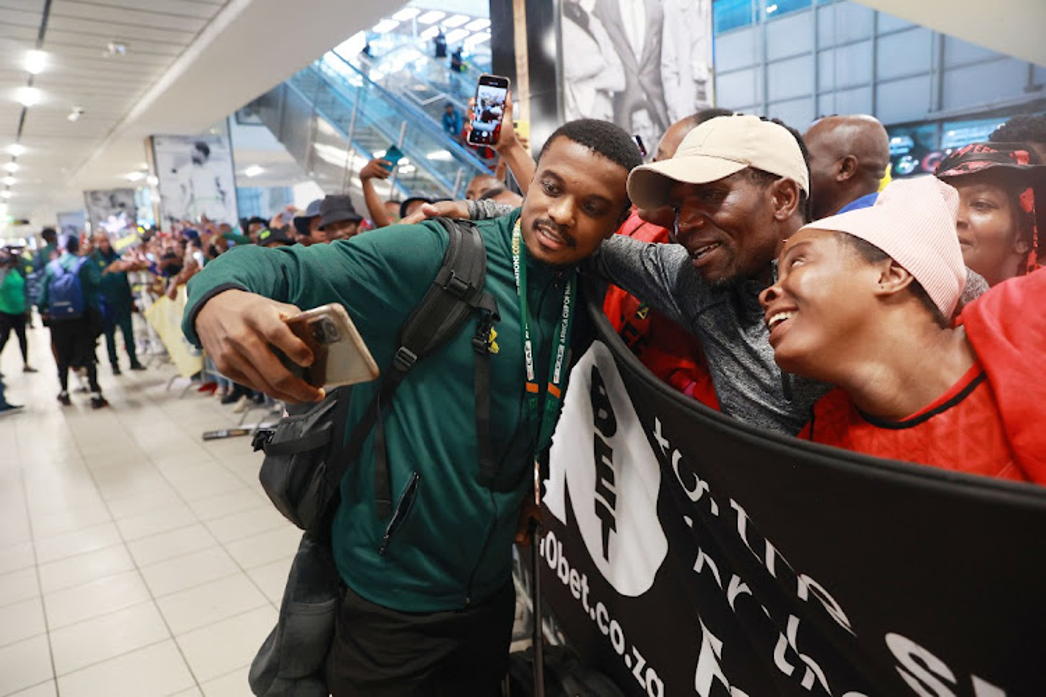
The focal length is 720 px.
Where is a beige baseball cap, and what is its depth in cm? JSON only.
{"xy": [721, 158], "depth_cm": 104.3}
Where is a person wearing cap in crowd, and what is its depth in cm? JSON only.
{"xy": [714, 254], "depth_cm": 103.4}
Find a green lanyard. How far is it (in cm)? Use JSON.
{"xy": [529, 346], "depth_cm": 120.0}
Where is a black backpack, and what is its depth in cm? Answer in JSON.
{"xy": [324, 424], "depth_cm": 125.9}
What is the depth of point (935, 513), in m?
0.64
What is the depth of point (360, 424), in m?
1.22
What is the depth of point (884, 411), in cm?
81.8
